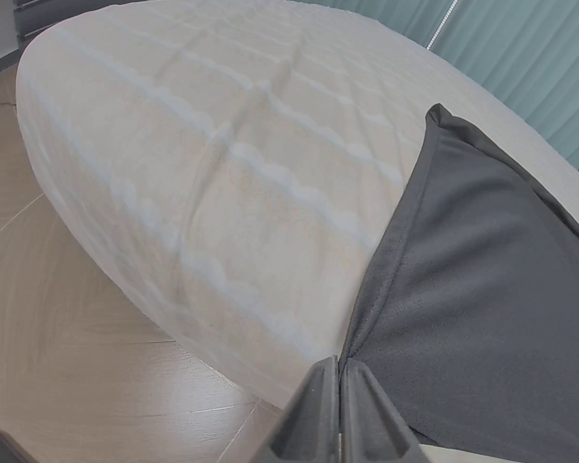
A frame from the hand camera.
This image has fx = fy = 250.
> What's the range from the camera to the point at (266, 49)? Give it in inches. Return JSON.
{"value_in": 11.2}
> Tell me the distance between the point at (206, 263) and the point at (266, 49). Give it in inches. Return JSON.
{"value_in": 11.7}
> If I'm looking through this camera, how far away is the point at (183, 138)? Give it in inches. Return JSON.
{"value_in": 6.4}
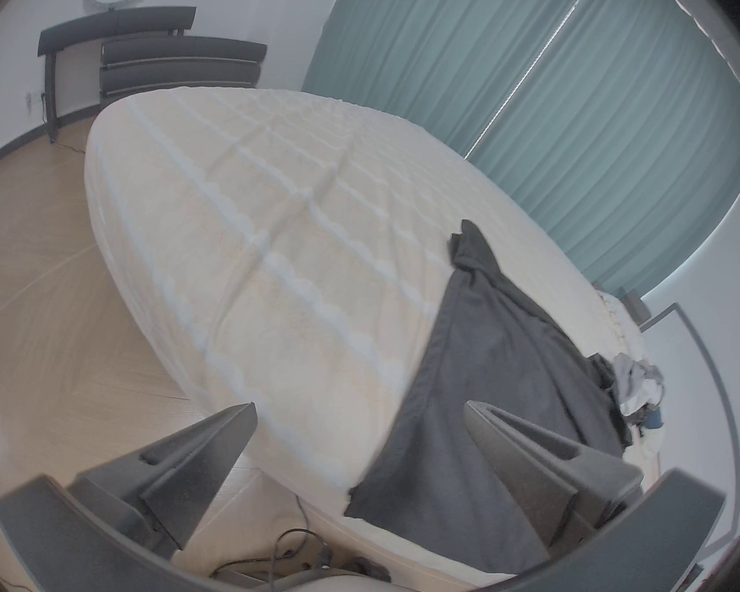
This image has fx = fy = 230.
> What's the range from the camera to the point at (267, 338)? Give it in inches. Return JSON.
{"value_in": 5.0}
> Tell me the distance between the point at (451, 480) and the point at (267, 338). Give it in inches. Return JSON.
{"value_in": 6.0}
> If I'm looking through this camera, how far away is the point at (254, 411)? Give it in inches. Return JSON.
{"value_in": 3.7}
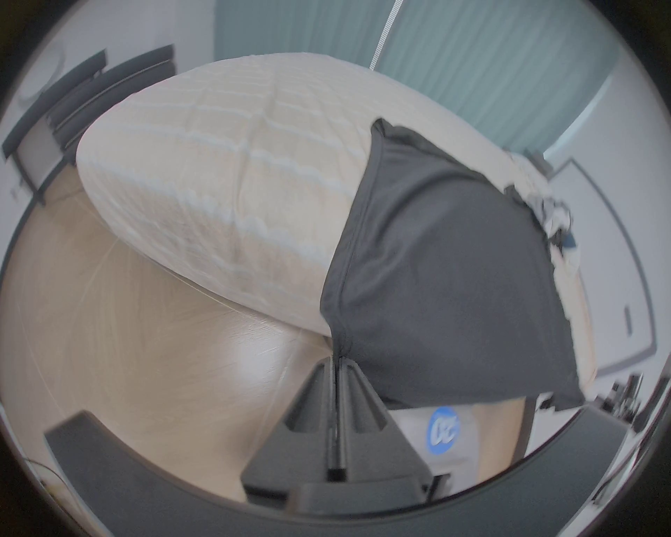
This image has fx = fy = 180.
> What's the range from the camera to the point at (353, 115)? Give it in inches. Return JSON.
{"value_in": 10.3}
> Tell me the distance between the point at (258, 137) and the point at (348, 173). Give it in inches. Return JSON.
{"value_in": 4.5}
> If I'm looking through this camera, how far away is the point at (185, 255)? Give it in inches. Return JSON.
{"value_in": 8.3}
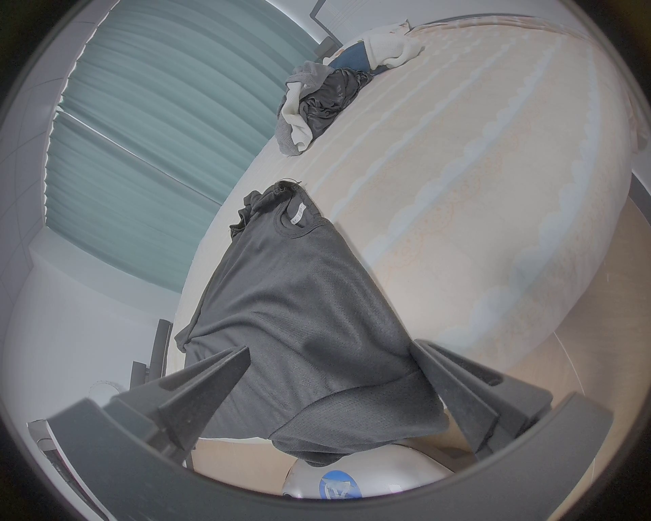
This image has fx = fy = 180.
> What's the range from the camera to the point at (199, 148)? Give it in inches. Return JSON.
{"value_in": 45.7}
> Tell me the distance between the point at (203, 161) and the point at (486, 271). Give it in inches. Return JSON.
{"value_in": 74.3}
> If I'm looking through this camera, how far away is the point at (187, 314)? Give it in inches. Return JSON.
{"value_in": 23.1}
